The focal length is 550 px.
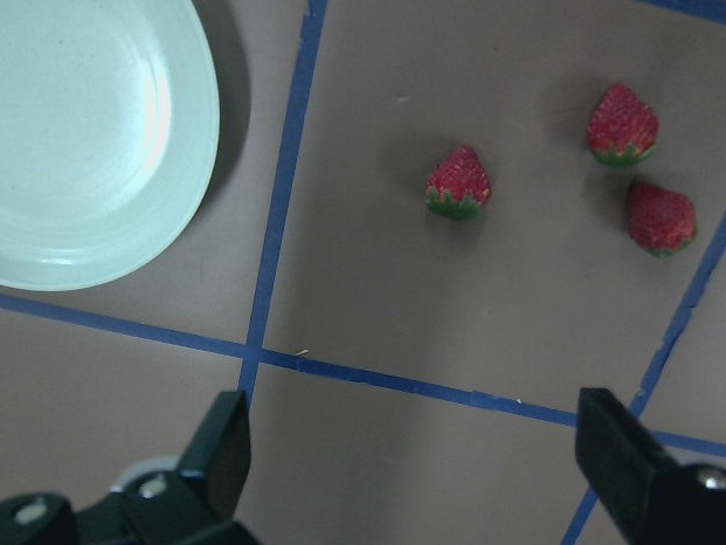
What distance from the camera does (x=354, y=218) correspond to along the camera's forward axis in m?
0.297

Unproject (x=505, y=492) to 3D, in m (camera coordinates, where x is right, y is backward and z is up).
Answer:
(0.096, -0.367, -0.148)

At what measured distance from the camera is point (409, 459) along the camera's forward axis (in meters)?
0.359

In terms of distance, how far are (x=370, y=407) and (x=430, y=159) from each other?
0.159m

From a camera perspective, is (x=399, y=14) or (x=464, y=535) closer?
(x=399, y=14)

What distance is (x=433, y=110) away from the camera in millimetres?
274

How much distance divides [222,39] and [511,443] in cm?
29.0

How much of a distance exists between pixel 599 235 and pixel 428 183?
0.339 ft

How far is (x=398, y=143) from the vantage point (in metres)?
0.281

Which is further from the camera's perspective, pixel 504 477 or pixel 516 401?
pixel 504 477

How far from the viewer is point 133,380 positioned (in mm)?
343

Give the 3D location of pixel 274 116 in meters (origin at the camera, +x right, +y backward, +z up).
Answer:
(-0.045, -0.277, 0.079)

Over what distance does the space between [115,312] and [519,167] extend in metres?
0.245

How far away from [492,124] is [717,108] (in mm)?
112

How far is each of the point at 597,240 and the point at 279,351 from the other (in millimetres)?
193

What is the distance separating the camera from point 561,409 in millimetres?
340

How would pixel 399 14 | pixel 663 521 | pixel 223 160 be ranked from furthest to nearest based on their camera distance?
1. pixel 223 160
2. pixel 399 14
3. pixel 663 521

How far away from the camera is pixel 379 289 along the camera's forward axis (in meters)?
0.313

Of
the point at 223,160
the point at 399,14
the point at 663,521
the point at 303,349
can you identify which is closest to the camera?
the point at 663,521

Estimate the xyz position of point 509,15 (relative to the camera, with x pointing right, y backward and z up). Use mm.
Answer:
(69, -256, 122)

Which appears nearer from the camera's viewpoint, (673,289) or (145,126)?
(145,126)

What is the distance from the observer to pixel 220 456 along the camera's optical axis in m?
0.119

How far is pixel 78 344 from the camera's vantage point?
0.334m
